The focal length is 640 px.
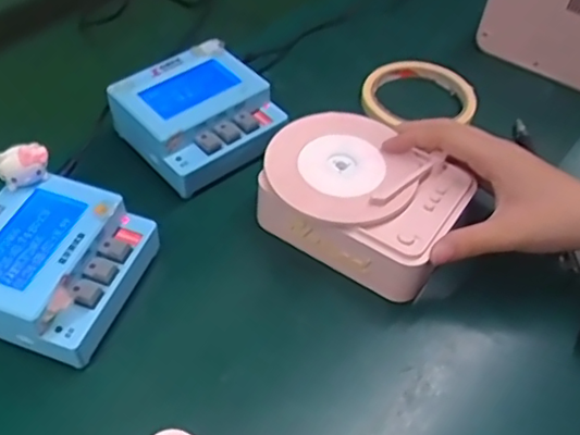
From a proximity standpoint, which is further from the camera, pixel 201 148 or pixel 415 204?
pixel 201 148

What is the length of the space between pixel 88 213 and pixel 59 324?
0.073 m

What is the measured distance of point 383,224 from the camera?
39.7 cm

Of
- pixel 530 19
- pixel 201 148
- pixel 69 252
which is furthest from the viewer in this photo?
pixel 530 19

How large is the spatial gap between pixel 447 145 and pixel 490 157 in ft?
0.089

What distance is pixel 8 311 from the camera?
1.137ft

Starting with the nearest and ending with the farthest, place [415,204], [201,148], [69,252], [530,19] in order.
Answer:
[69,252] → [415,204] → [201,148] → [530,19]

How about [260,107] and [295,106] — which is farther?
[295,106]

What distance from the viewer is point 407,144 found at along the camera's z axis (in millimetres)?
428

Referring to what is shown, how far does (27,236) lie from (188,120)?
0.142 metres

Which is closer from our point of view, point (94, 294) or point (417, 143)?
point (94, 294)

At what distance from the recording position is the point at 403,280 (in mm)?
400

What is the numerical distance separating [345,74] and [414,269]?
232 millimetres

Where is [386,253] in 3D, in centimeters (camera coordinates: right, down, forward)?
(5.9, 2.2, 39.3)

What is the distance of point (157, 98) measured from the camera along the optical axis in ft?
1.564

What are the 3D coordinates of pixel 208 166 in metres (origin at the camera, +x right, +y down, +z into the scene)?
(-0.059, -0.037, 0.458)

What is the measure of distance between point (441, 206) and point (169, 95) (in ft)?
0.713

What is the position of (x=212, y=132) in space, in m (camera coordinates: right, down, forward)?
(-0.057, -0.063, 0.467)

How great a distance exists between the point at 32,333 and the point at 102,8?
0.370 m

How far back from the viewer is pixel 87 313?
1.206ft

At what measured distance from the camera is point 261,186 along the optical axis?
1.389 ft

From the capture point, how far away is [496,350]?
0.406 meters

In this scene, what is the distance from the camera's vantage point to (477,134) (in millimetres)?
416
